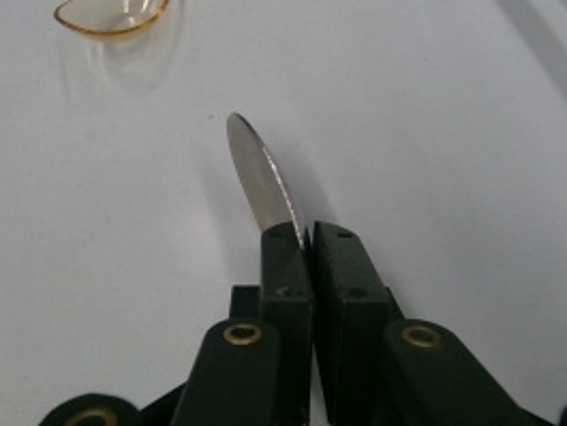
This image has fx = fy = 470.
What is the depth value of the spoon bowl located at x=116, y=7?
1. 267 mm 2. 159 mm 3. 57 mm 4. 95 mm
2. 159 mm

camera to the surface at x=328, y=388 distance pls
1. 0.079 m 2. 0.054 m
1. 0.079 m

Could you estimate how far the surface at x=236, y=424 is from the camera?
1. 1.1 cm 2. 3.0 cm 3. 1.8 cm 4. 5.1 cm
4. 5.1 cm

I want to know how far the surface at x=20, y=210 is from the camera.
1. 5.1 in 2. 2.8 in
1. 5.1 in

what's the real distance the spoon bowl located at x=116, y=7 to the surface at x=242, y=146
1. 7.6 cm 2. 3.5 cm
1. 7.6 cm

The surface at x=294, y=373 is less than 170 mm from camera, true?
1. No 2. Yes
2. Yes

